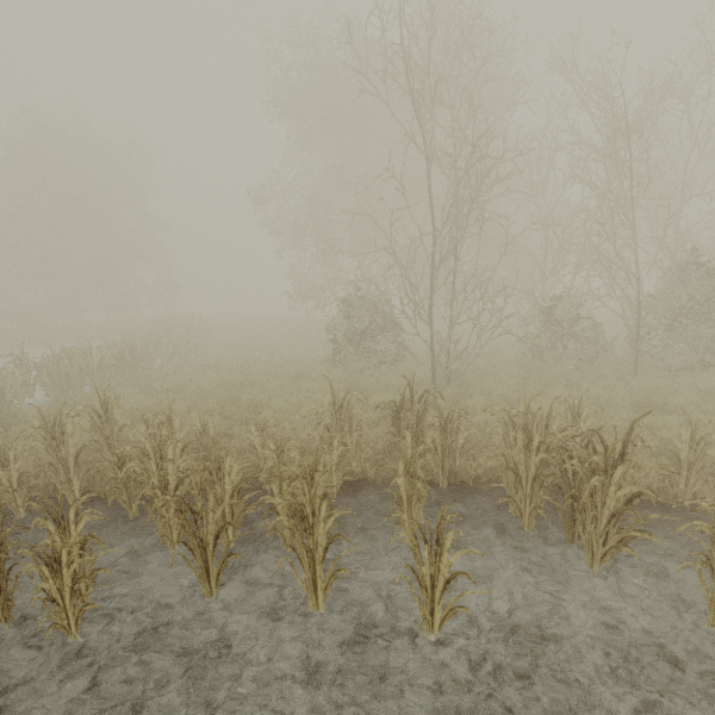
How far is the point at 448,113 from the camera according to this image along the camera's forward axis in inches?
916

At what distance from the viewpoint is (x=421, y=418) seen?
713 cm

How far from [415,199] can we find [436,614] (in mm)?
24463

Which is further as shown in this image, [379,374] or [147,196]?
[147,196]

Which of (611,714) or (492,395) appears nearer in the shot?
(611,714)

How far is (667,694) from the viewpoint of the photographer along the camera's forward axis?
11.1ft

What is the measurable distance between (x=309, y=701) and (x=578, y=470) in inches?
151

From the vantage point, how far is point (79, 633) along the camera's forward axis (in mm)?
4151

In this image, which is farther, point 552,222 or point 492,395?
point 552,222

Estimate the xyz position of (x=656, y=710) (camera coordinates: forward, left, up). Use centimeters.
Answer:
(325, -256, -304)

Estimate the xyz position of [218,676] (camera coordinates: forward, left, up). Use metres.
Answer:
(3.65, 1.37, -3.15)

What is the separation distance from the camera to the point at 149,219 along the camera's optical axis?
108 ft

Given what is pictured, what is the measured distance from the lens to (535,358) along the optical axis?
542 inches

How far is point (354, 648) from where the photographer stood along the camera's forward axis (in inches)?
153

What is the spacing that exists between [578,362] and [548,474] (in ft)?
30.6

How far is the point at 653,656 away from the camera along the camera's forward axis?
370 cm

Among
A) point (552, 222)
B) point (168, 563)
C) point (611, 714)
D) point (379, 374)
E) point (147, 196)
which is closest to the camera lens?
point (611, 714)

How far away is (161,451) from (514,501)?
16.4ft

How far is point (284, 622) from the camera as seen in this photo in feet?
13.8

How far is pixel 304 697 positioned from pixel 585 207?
59.1 ft

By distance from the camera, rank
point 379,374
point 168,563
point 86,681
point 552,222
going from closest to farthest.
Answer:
1. point 86,681
2. point 168,563
3. point 379,374
4. point 552,222

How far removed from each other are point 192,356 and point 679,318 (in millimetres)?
19104
